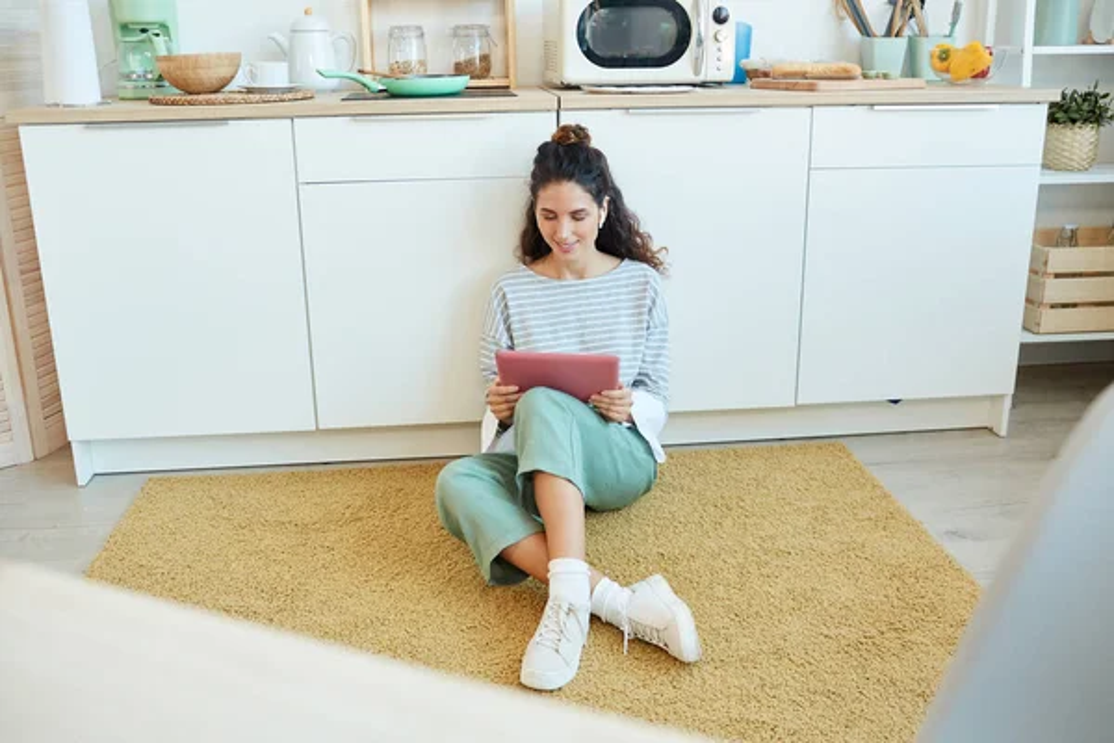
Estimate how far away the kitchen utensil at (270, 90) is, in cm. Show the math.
Edges: (243, 90), (303, 89)
Physical size: about 13.1 cm
Size in pixels = sqrt((303 - 243)^2 + (90 - 89)^2) = 60 px
Focal length: about 1140 px
Distance from the camera = focal length * physical size / size in pixels = 1140 * 13.1 / 60 = 248.9 cm
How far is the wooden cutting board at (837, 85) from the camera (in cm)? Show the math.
Edges: (748, 85), (927, 85)
Physical size: about 39.0 cm
Size in pixels = 927 - 748 = 179 px
Distance from the camera = focal length * physical size / size in pixels = 1140 * 39.0 / 179 = 248.4 cm
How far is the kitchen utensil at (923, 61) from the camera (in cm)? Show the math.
Edges: (907, 41), (954, 41)
Physical size: about 11.4 cm
Size in pixels = 954 - 907 = 47 px
Distance from the camera = focal length * physical size / size in pixels = 1140 * 11.4 / 47 = 276.5 cm
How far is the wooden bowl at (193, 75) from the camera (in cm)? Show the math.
Edges: (157, 67), (240, 64)
Physical size: about 17.9 cm
Size in pixels = sqrt((240 - 157)^2 + (67 - 64)^2) = 83 px
Distance from the camera = focal length * physical size / size in pixels = 1140 * 17.9 / 83 = 245.9 cm
